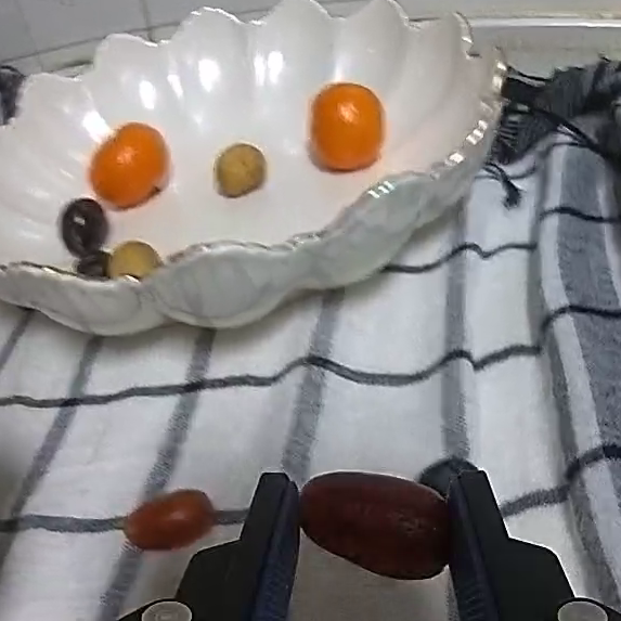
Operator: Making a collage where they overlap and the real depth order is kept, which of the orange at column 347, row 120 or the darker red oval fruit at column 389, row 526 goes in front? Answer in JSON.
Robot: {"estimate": "the darker red oval fruit"}
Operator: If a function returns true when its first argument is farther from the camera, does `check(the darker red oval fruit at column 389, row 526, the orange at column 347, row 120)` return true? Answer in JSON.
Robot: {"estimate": "no"}
